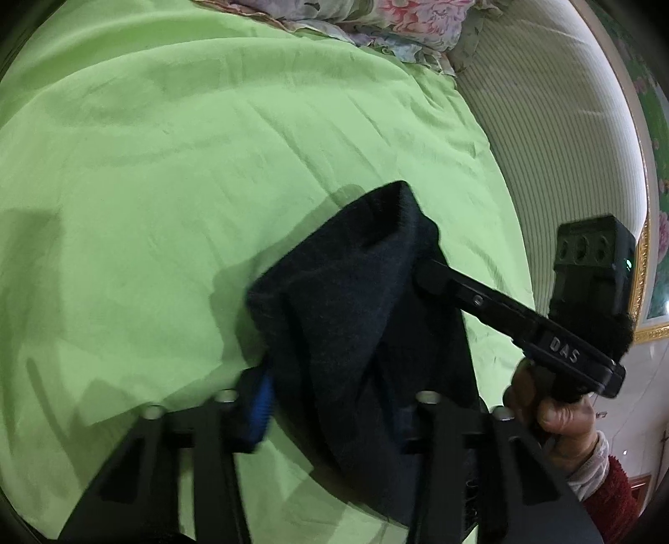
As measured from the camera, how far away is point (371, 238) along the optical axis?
13.4 cm

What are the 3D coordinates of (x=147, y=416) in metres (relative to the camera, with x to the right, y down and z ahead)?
(-0.062, 0.046, 0.061)

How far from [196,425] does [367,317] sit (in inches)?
3.00

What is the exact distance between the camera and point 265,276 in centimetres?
10.5

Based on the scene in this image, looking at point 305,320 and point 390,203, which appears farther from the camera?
point 390,203

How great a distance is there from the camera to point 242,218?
103 millimetres

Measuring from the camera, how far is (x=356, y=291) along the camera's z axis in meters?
0.105

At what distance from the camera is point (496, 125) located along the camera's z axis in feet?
1.109

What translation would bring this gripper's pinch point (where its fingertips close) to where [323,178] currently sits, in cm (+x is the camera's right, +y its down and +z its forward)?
(-0.4, -8.9, 0.1)

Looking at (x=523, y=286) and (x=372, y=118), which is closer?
(x=372, y=118)

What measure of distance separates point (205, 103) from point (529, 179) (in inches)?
21.01

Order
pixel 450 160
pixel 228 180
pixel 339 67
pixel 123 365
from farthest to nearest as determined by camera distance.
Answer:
pixel 450 160 > pixel 339 67 > pixel 228 180 > pixel 123 365

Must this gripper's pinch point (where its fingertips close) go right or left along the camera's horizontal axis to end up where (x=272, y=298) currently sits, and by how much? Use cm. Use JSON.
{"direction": "left", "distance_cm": 2.3}

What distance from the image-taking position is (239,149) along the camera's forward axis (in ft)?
0.333

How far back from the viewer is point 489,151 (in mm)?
331

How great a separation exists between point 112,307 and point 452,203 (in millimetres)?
284

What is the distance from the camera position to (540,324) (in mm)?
131

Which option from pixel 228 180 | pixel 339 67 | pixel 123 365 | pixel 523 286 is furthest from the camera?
pixel 523 286

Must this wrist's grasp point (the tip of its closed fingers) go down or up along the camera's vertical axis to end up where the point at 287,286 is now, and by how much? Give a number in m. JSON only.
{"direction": "up", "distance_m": 0.032}

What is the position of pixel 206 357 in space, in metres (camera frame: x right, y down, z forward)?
(-0.049, 0.031, 0.090)

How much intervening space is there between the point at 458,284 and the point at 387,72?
7.37 inches

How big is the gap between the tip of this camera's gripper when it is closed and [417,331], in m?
0.058

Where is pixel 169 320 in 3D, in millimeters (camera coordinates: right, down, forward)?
(-60, 16, 82)

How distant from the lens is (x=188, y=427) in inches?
2.45

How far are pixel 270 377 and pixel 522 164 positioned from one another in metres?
0.534

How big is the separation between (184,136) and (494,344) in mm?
393
